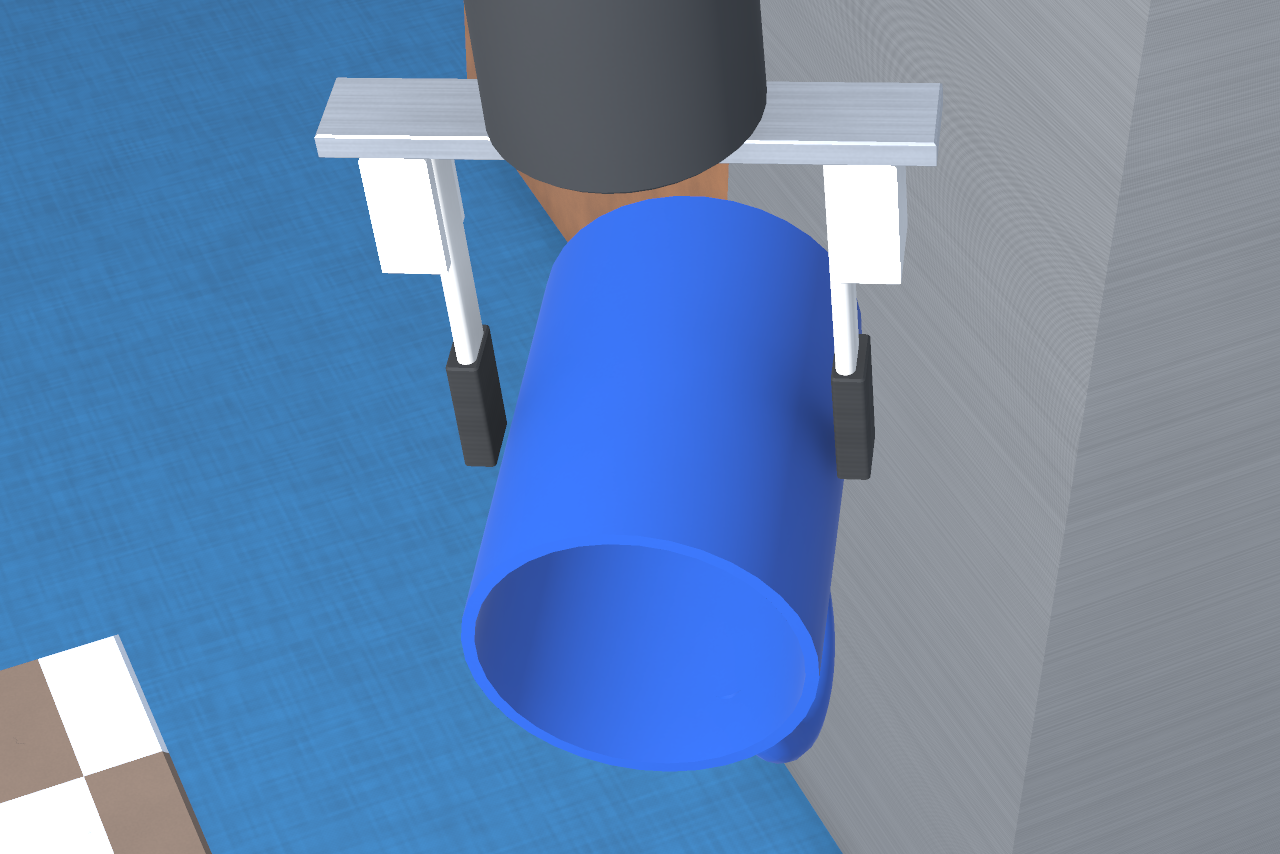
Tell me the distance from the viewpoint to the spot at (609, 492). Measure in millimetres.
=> About 553 mm
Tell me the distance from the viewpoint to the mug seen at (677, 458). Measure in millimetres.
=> About 559 mm
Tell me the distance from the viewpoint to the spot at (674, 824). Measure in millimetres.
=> About 1766 mm
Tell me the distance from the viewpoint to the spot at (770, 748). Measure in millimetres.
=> About 610 mm
